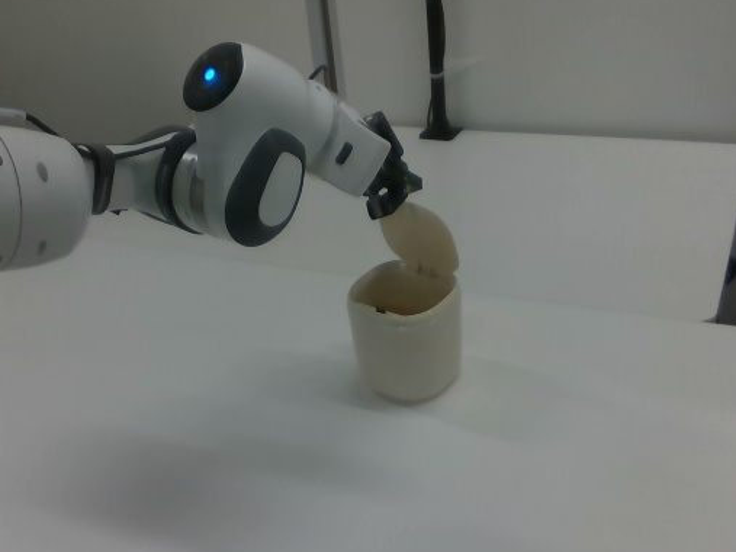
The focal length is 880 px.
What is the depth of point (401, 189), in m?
1.013
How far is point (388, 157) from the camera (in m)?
0.997
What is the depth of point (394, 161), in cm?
100.6
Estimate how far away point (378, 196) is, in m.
0.981
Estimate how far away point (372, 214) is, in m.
0.988
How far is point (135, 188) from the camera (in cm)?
85.4
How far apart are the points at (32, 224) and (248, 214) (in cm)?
22.4
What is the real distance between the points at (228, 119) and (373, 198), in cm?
24.7
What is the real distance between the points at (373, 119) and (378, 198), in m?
0.097
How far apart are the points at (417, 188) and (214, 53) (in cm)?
34.9
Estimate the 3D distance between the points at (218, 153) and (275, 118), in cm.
6.2
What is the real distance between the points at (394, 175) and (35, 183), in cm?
47.0
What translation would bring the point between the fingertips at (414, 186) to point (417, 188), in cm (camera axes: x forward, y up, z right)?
-1.2, -0.3, 0.2
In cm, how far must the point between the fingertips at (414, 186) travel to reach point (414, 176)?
2.2
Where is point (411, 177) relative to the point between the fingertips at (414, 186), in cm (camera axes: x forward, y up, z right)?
-2.4, 0.7, -0.6
